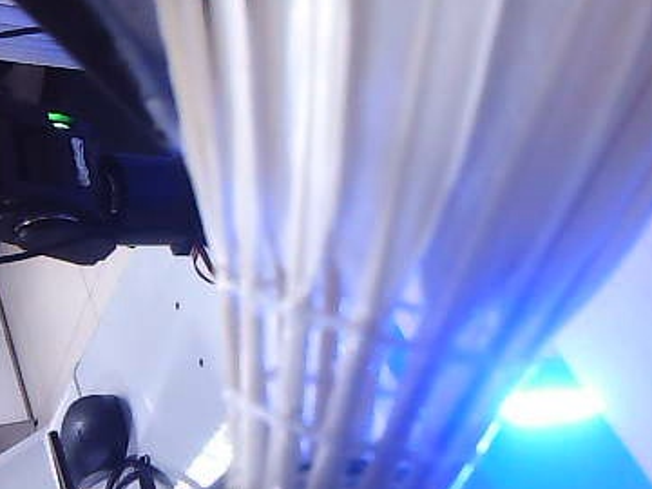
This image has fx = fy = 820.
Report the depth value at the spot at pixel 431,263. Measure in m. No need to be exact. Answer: Estimated at 0.07 metres.
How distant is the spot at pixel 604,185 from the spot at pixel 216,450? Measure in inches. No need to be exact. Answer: It comes to 20 inches.
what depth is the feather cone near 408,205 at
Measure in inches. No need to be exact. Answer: About 3 inches.
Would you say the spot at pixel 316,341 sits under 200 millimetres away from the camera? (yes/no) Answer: yes
